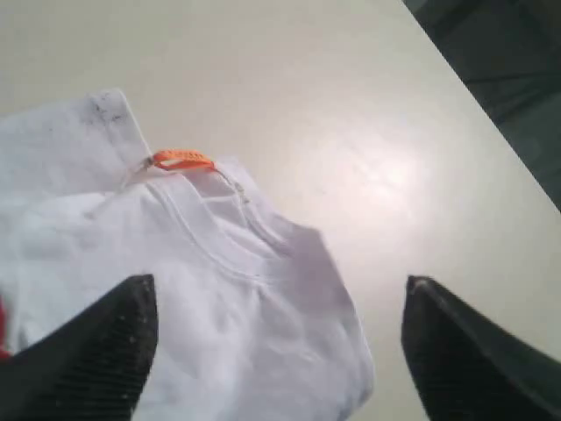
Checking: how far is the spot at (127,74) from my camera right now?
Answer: Approximately 337 millimeters.
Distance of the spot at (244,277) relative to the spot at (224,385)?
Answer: Approximately 71 millimeters.
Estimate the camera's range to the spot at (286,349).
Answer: Approximately 299 millimeters.
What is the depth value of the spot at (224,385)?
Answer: Approximately 265 millimeters.
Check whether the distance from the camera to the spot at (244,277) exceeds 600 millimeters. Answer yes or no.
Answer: No.
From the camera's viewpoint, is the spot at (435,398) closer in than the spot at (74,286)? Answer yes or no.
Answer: Yes.
